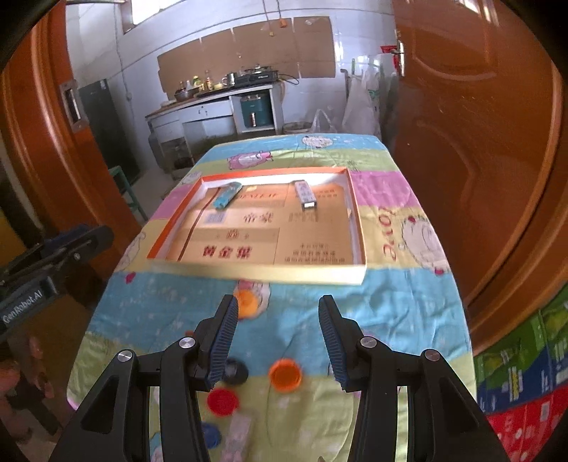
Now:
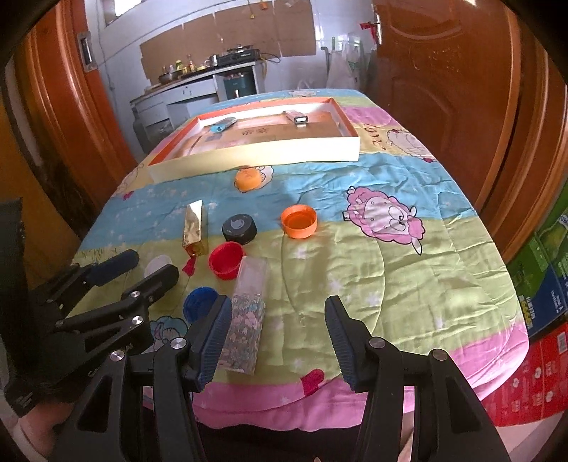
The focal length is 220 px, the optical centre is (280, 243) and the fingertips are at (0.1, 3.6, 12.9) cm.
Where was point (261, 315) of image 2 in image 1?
[245, 455]
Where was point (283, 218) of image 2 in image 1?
[271, 371]
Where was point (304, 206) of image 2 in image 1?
[292, 361]
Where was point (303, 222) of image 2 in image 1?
[288, 378]
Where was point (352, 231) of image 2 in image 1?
[332, 387]
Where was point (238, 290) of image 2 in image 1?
[229, 435]
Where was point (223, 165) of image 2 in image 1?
[221, 275]
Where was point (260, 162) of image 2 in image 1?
[258, 277]
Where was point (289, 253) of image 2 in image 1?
[273, 402]
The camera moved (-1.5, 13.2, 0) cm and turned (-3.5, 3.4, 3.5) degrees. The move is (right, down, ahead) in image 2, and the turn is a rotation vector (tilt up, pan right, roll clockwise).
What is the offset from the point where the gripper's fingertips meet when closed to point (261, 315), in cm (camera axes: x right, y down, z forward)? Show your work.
Match in image 1: (245, 455)
Lens distortion: too large to triangulate
Depth by eye ≈ 13.9 cm
Right of the camera ≈ -1.2 cm
Down from the camera ≈ 4.7 cm
Offset = (right, down, depth) − fingertips = (-1.2, 4.7, 13.9) − (0.1, 3.6, 12.9) = (-1.3, 1.1, 1.0) cm
Between the fingers? maybe
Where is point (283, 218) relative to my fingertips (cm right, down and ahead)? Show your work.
Match in image 1: (271, 371)
Lens distortion: too large to triangulate
Depth by eye ≈ 18.9 cm
Right of the camera = (x − centre x) × depth ÷ focal length = (283 − 280) × 18.9 ÷ 220 = 0.3 cm
Down from the camera = (y − centre y) × depth ÷ focal length = (218 − 243) × 18.9 ÷ 220 = -2.1 cm
Offset = (right, down, depth) − fingertips = (0.3, -2.1, 18.9) − (0.1, 3.6, 12.9) = (0.2, -5.7, 6.0) cm
Between the fingers? no
